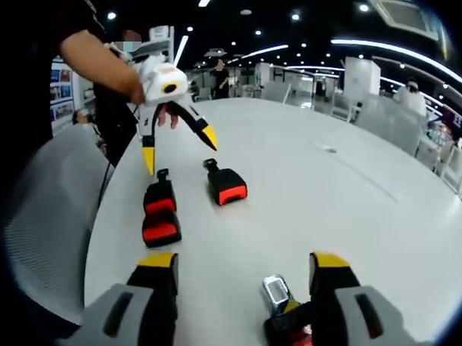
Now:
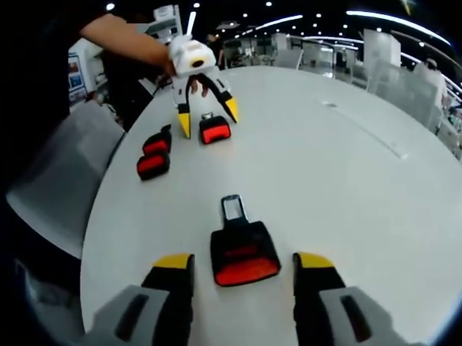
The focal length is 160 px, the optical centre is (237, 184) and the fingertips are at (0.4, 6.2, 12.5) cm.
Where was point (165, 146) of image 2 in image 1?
[172, 205]
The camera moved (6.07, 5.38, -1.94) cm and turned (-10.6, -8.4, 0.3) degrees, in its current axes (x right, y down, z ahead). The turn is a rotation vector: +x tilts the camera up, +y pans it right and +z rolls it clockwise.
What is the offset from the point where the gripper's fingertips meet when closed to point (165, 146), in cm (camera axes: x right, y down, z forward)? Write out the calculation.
In image 1: (172, 205)
Lens distortion: too large to triangulate
Depth ≈ 25.1 cm
Right of the camera ≈ -12.4 cm
Down from the camera ≈ -6.5 cm
From the fingertips = (right, down, depth) - fingertips = (-12.4, -6.5, 25.1) - (0.4, 6.2, 12.5) = (-12.8, -12.7, 12.6) cm
Is that point where the fingertips would close? no
